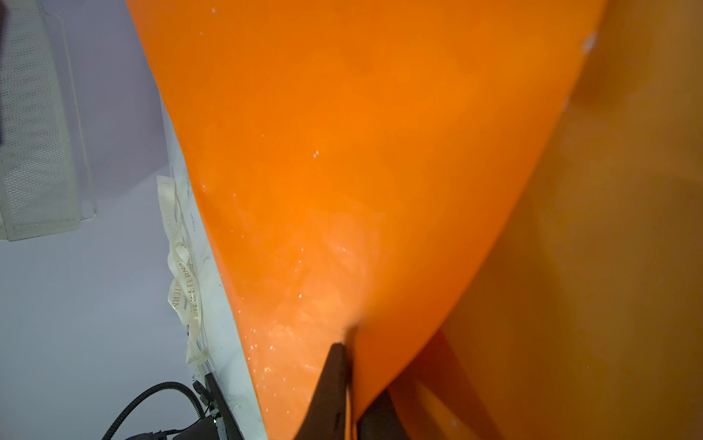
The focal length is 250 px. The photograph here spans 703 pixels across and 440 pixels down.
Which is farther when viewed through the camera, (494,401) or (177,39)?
(177,39)

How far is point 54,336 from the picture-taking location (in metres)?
0.447

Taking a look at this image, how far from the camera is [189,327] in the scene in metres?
0.421

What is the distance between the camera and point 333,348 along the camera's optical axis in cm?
8.6

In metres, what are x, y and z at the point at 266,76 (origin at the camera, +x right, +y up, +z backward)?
(-0.031, 0.050, -0.095)

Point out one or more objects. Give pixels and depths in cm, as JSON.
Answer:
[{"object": "loosely looped cream printed ribbon", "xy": [182, 274], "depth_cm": 39.9}]

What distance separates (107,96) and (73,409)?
1.834 feet

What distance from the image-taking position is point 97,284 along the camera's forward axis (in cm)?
47.9

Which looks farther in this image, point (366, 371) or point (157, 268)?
point (157, 268)

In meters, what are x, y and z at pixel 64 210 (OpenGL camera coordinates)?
(-0.475, 0.006, -0.414)

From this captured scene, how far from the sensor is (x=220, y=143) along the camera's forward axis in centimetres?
12.4

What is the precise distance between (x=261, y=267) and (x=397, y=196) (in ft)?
0.257

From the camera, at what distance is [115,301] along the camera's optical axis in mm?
498

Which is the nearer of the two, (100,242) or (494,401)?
(494,401)

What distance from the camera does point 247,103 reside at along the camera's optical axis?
10.6 cm

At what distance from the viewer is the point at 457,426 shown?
7.5cm

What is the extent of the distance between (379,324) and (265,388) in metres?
0.088

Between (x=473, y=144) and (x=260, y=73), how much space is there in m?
0.084
